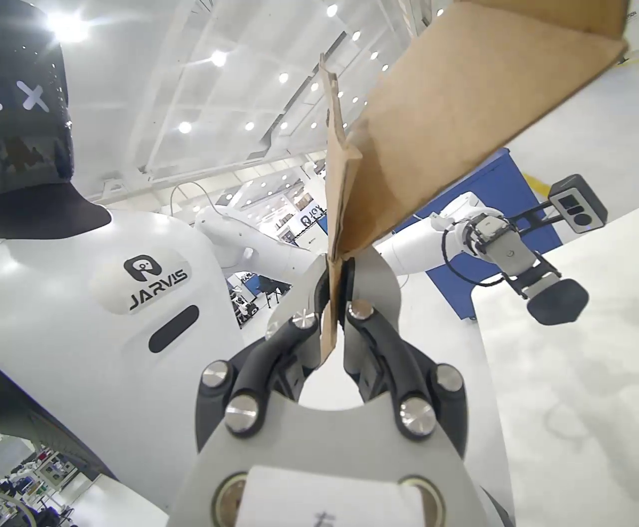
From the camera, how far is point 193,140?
4.215m

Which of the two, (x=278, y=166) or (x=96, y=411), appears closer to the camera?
(x=96, y=411)

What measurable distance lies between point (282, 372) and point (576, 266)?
2.213ft

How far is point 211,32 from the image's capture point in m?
3.064

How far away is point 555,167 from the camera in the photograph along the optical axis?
7.290ft

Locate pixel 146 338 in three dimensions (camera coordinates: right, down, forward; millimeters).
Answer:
(-189, 92, 231)

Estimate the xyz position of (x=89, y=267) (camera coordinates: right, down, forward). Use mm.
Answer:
(-240, 18, 218)

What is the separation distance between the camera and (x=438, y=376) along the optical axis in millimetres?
69

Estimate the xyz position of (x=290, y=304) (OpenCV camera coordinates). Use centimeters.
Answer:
(-1.5, 2.1, 9.4)

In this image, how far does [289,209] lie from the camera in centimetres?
609.4

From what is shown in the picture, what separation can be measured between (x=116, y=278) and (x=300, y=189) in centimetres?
629.3

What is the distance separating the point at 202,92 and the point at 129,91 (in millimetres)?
1088

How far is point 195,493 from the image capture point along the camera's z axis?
0.145 feet

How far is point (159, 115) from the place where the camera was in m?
3.398

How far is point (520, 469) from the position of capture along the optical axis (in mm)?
288

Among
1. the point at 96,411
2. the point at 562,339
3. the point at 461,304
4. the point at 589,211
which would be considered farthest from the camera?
the point at 461,304

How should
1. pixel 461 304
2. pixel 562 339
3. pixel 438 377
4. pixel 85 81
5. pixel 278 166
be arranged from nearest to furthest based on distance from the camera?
pixel 438 377 < pixel 562 339 < pixel 461 304 < pixel 85 81 < pixel 278 166

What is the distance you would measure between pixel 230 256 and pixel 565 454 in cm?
59.8

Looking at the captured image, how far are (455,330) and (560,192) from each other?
1.512 meters

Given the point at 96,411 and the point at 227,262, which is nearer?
the point at 96,411

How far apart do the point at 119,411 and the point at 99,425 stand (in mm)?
19

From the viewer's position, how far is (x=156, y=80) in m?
3.001

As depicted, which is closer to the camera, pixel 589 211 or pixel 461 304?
pixel 589 211
